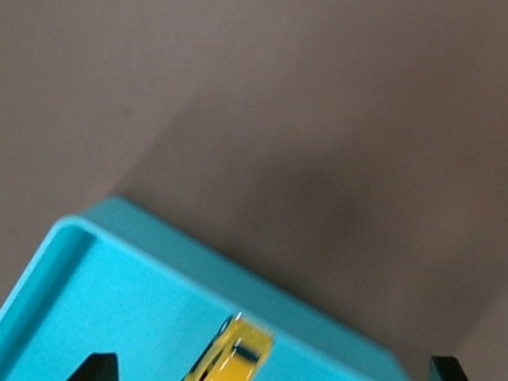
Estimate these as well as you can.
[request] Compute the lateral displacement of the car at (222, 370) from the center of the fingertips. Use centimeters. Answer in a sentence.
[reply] For the fingers to line up with the car at (222, 370), the hand should shift 5.9 centimeters to the left.
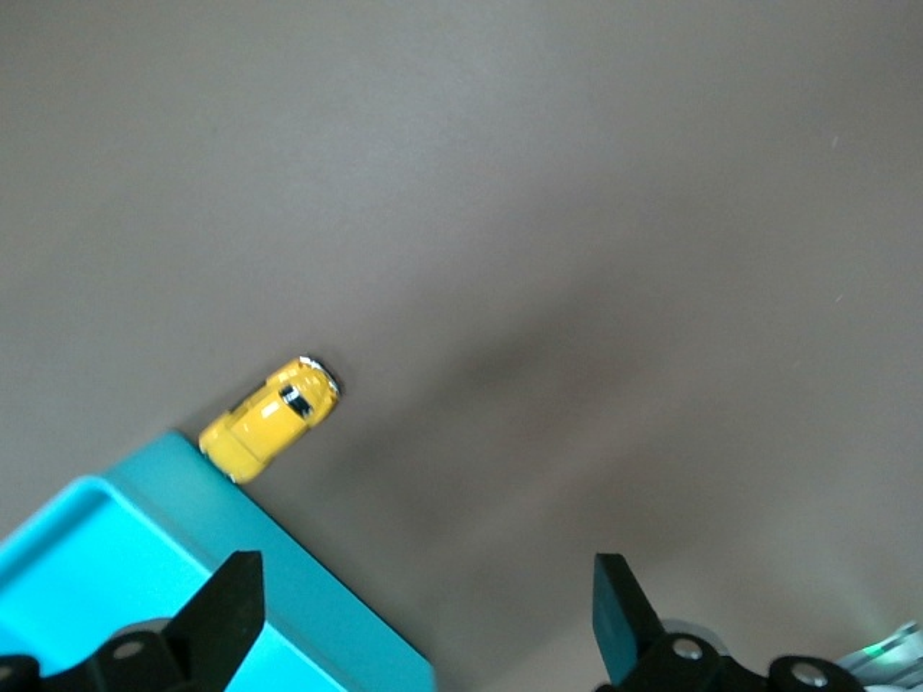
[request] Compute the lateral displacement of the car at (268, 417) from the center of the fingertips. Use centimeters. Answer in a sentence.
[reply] For the fingers to line up with the car at (268, 417), the hand should shift 12.6 centimeters to the left.
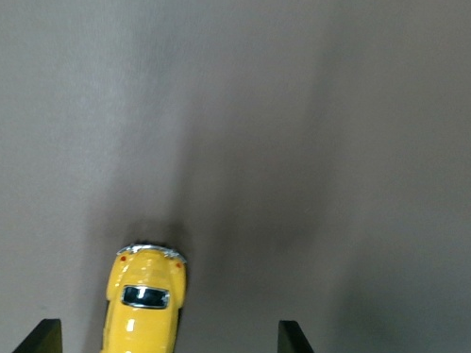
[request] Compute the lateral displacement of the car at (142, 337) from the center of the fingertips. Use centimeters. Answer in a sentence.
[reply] For the fingers to line up with the car at (142, 337), the hand should shift 1.8 centimeters to the left.
